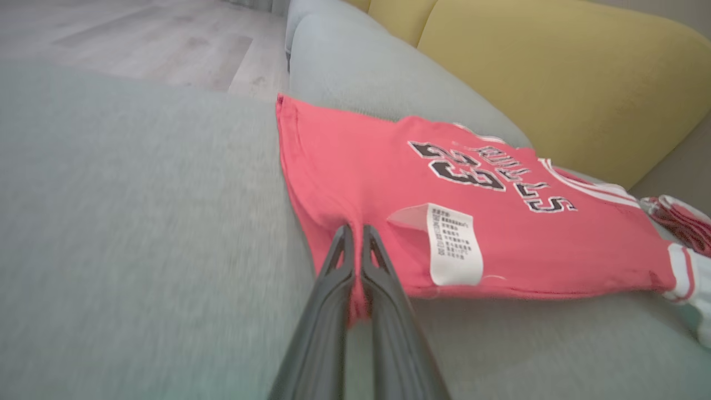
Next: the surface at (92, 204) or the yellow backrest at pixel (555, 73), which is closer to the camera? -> The nearer one is the surface at (92, 204).
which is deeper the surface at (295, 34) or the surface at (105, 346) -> The farther one is the surface at (295, 34).
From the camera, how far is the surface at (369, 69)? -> Depth: 61.8 cm.
